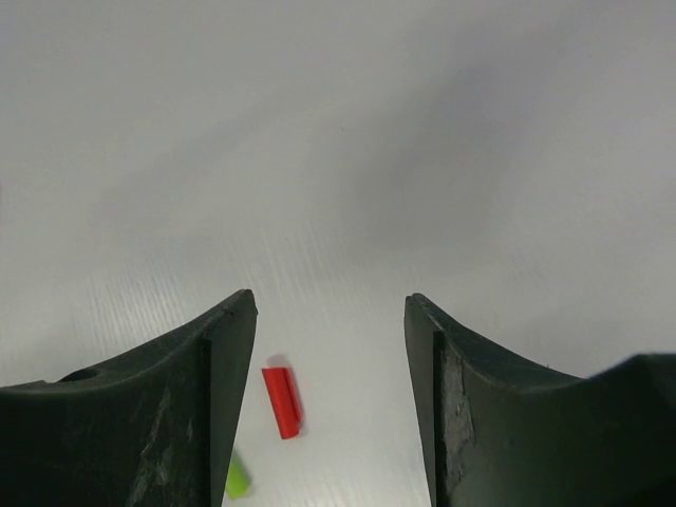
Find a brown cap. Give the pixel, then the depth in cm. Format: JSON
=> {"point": null, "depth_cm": null}
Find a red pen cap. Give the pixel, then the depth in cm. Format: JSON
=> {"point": [282, 401], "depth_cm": 23.9}
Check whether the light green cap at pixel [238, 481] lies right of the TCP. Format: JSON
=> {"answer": false}
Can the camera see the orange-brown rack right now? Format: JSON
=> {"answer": false}
